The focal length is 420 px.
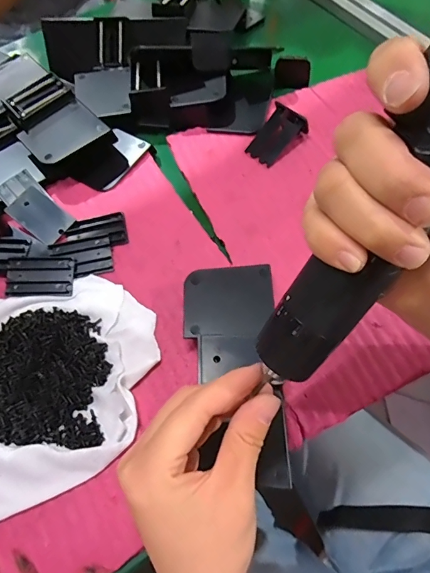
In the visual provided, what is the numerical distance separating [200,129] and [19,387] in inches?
11.95

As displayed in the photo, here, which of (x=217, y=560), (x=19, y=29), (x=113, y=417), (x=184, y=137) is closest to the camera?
(x=217, y=560)

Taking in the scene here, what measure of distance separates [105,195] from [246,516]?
12.30 inches

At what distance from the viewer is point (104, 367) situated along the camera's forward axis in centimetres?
32.4

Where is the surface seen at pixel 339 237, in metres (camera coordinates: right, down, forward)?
(0.048, -0.019, 0.163)

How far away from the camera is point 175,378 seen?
0.32 m

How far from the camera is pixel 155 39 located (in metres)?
0.47

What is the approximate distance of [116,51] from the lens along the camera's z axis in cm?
46.6

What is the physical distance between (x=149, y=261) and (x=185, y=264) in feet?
0.10

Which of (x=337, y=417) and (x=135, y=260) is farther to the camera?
(x=135, y=260)

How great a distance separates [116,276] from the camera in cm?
36.4

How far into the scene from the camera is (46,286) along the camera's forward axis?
1.153 ft

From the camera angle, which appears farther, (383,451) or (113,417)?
(383,451)

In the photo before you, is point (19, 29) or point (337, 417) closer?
point (337, 417)

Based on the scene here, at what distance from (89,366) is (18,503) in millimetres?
101

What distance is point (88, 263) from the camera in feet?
1.20

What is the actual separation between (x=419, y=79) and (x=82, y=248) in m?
0.30

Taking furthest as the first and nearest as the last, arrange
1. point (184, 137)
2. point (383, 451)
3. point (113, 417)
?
point (383, 451) → point (184, 137) → point (113, 417)

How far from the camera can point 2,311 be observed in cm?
34.3

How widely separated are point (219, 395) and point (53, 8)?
930 mm

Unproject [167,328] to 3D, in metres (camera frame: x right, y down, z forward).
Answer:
(-0.039, 0.034, 0.343)

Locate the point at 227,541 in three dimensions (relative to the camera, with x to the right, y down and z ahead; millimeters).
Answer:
(6, 119, 196)

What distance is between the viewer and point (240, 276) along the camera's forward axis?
33.7 centimetres
